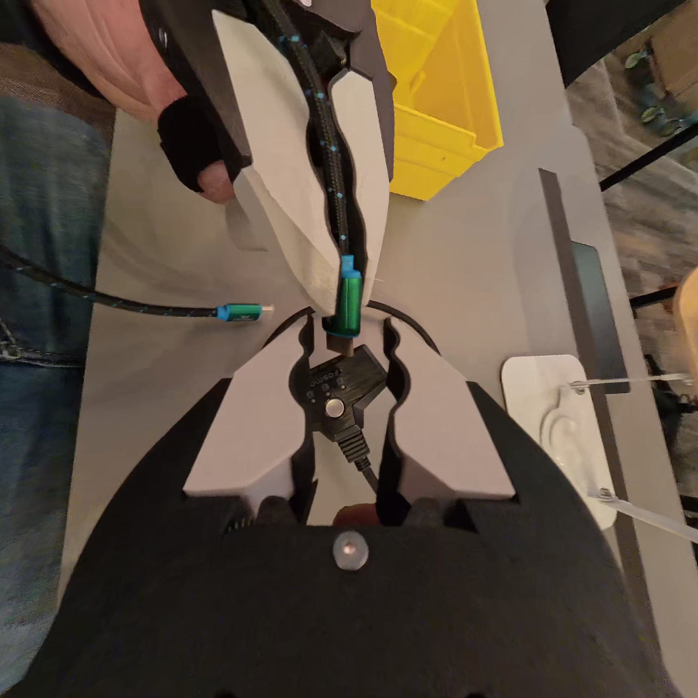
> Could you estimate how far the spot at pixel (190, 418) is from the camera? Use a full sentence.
The spot at pixel (190, 418) is at a depth of 0.079 metres.
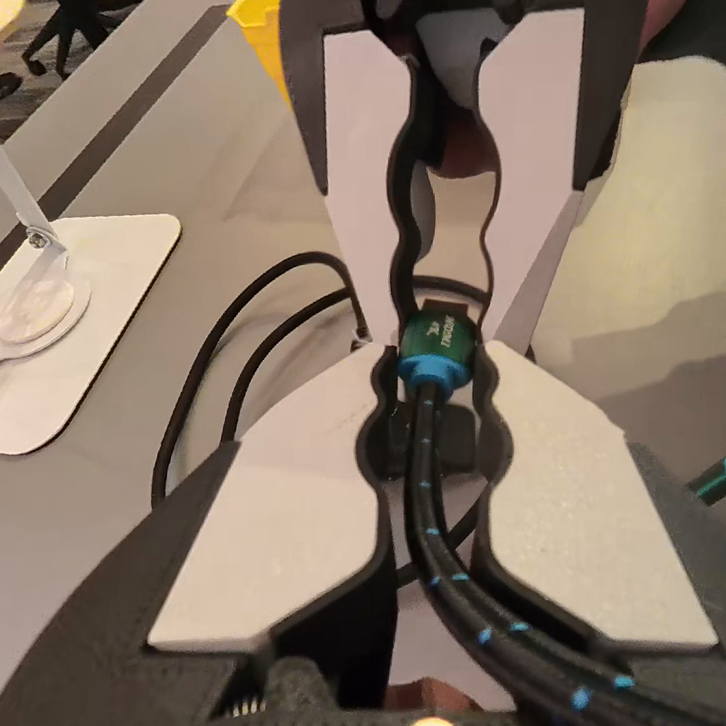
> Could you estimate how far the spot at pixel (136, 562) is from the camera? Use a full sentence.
The spot at pixel (136, 562) is at a depth of 0.076 metres.
